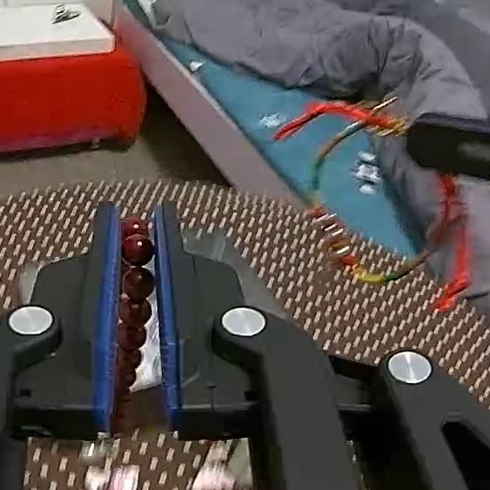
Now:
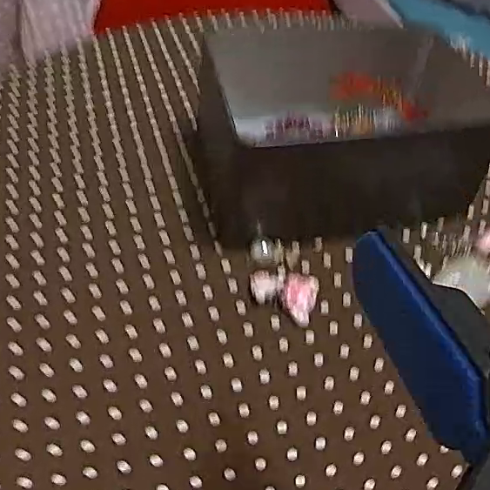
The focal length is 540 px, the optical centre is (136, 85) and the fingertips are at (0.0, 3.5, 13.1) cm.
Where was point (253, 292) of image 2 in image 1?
[88, 485]
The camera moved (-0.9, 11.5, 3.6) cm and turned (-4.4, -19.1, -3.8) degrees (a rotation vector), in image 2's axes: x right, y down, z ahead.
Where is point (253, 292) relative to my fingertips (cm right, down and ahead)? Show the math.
Same point in image 1: (88, 485)
Lens distortion: too large to triangulate
Estimated depth ≈ 21.3 cm
Right of the camera ≈ 5.0 cm
Down from the camera ≈ 8.8 cm
Offset = (right, down, depth) - fingertips = (5.0, 8.8, 21.3) - (0.0, 3.5, 13.1) = (5.0, 5.3, 8.2) cm
Between the fingers? no
